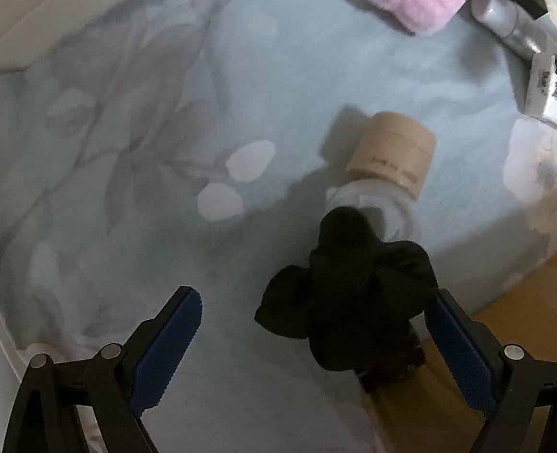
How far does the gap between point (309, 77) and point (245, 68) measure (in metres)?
0.029

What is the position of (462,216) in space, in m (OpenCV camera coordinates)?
(0.090, -0.005, 0.125)

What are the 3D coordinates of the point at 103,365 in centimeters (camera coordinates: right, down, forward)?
(-5.2, 3.9, 6.7)

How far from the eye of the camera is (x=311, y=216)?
0.403 feet

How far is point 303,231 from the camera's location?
0.403ft

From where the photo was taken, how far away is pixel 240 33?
0.117 m

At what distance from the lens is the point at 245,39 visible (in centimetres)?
11.8

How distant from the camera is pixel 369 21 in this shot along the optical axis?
0.398 ft

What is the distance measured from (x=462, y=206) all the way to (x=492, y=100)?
71 mm

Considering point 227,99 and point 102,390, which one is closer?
point 102,390

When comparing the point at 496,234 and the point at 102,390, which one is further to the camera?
the point at 496,234

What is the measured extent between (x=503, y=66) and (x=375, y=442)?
0.823 ft

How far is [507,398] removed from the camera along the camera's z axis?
4.5 cm

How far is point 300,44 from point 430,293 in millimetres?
122

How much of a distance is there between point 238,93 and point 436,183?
0.330 feet

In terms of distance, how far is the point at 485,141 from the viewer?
12.4cm

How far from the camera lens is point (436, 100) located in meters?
0.123

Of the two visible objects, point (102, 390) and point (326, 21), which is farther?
point (326, 21)

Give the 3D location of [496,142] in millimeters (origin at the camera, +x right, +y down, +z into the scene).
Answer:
(119, -48, 125)

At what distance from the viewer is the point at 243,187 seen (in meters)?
0.121

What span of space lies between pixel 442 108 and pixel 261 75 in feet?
0.296
